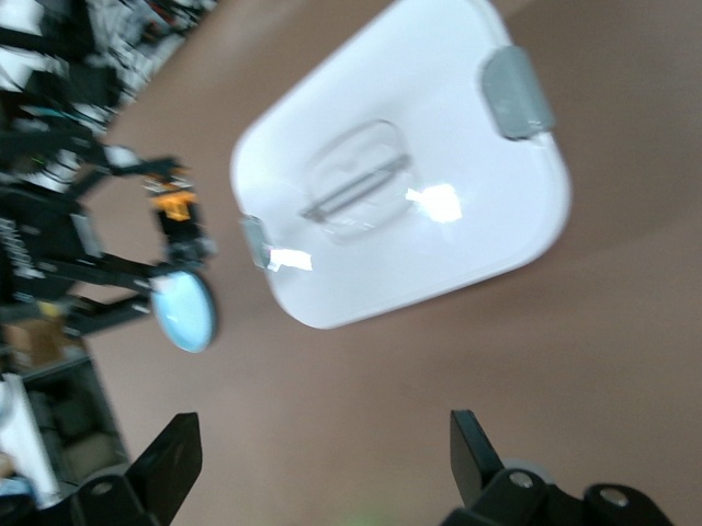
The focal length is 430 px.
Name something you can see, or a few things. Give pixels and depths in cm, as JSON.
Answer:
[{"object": "switch", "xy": [170, 201], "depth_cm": 33.1}]

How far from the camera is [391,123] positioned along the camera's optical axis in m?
0.371

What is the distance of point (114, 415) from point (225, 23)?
113.0cm

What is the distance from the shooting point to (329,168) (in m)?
0.420

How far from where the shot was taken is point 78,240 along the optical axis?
12.15 inches

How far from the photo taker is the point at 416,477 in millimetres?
621

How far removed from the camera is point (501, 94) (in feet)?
1.018

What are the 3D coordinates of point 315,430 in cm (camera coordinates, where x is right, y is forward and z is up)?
(-6.6, 73.3, -28.7)

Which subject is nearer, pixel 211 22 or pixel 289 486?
pixel 211 22

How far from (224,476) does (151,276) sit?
0.772 m

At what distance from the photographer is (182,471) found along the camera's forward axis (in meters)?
0.133

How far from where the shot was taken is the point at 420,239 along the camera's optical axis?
380 millimetres

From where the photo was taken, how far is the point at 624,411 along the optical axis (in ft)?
1.453

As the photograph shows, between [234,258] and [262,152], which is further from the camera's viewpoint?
[234,258]

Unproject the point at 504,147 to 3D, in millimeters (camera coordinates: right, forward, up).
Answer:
(114, 321, 89)

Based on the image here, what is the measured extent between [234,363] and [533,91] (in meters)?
0.719

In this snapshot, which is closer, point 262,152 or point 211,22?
point 262,152

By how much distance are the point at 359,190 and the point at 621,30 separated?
0.279 m
